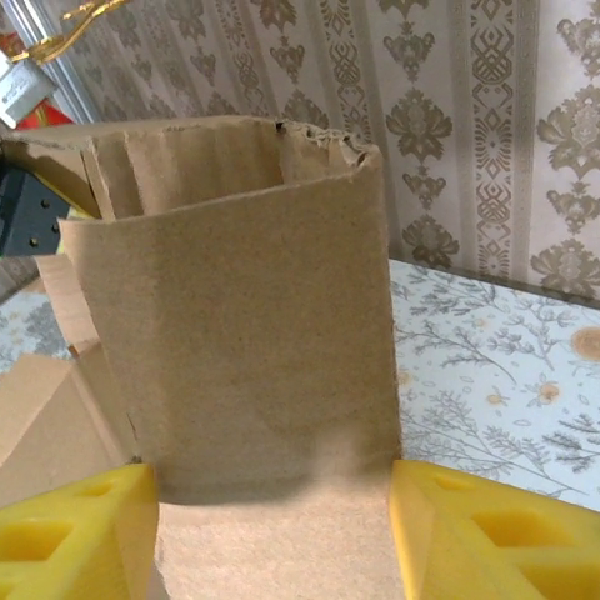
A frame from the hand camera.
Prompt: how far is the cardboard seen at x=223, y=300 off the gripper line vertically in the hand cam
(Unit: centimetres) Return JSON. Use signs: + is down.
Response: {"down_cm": -3.8}

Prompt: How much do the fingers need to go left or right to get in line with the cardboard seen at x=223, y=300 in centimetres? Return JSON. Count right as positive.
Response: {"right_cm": -0.8}

